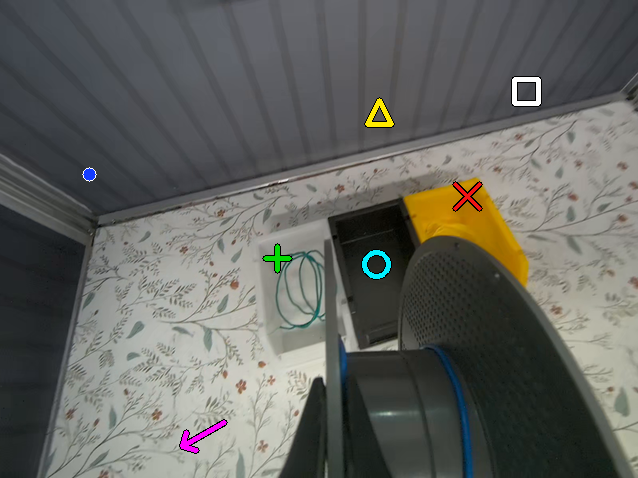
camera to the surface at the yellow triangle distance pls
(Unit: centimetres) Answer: 50.2
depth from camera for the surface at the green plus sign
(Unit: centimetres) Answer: 43.9
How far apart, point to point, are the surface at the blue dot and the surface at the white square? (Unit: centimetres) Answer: 84.8
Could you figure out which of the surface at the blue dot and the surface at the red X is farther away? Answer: surface at the blue dot
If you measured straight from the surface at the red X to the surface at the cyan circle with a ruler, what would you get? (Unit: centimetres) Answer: 17.8
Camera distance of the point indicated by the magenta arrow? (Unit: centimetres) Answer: 38.4
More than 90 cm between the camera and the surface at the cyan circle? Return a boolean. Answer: false
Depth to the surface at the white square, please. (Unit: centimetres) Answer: 51.5
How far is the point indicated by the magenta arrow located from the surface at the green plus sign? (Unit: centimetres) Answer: 27.7
